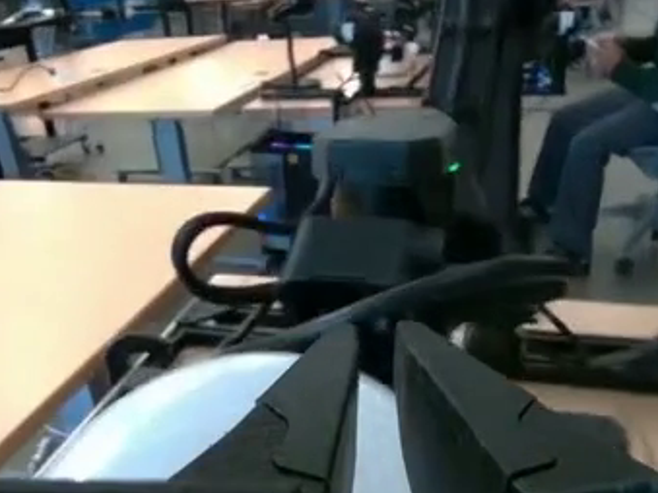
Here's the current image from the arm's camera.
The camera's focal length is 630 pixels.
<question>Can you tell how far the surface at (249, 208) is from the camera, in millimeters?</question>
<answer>approximately 1198 mm</answer>
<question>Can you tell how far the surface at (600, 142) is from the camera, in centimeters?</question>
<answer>approximately 226.4 cm</answer>
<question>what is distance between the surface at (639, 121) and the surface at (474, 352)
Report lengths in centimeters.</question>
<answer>approximately 184.4 cm</answer>
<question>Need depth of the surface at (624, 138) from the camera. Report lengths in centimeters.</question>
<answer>approximately 221.6 cm</answer>
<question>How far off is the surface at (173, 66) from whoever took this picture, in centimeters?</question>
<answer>approximately 298.8 cm</answer>
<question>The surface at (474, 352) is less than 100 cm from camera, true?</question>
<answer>yes</answer>
